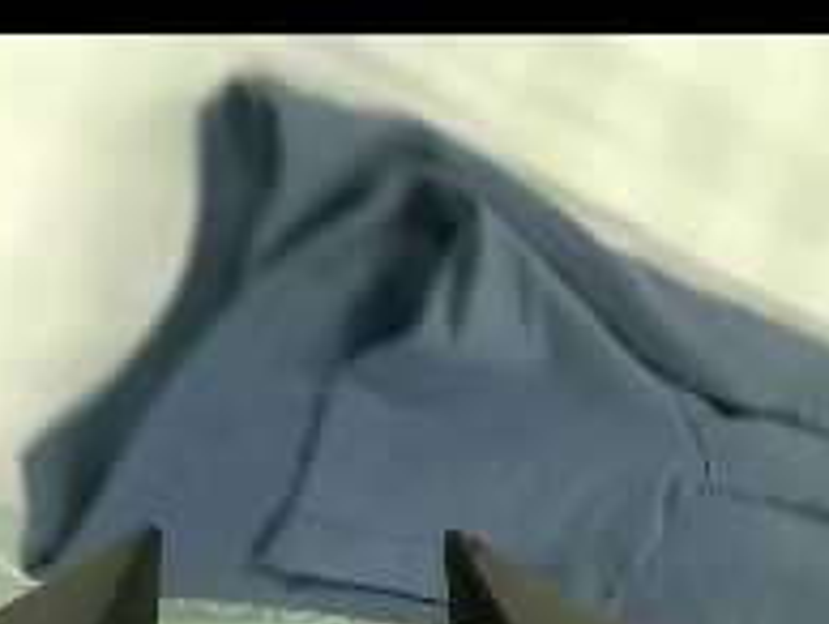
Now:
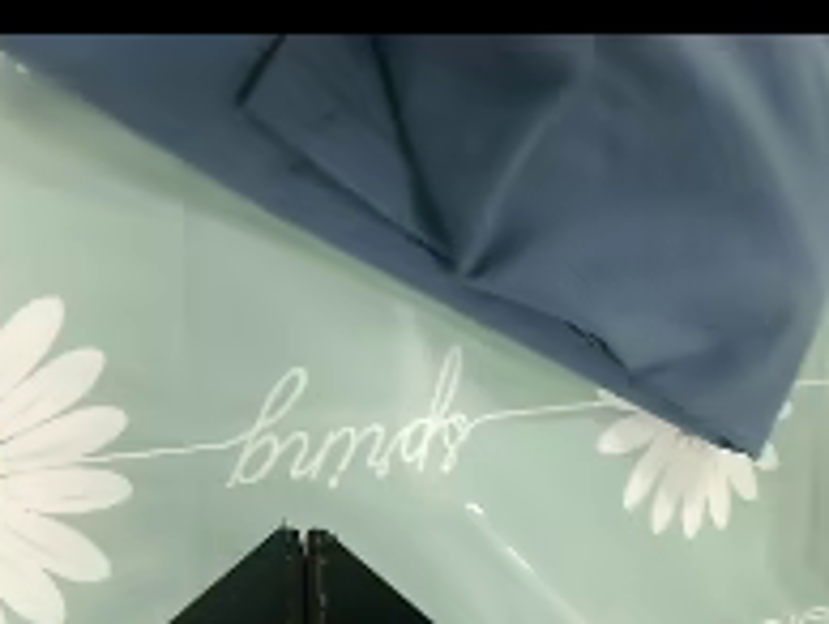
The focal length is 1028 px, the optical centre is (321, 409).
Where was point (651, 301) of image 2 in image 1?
out of view
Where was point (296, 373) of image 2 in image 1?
out of view
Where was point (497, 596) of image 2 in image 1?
out of view
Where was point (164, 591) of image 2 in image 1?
out of view
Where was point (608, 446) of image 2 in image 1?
out of view
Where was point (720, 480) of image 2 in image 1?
out of view
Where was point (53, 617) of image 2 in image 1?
out of view
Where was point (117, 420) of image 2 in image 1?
out of view
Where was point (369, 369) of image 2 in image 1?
out of view
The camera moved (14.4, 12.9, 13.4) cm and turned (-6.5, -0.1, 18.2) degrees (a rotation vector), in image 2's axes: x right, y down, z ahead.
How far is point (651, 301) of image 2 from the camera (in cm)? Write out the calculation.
In image 1: out of view, so can't triangulate
Estimated depth ≈ 41.0 cm
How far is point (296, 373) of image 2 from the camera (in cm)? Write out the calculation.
In image 1: out of view, so can't triangulate
Estimated depth ≈ 33.6 cm
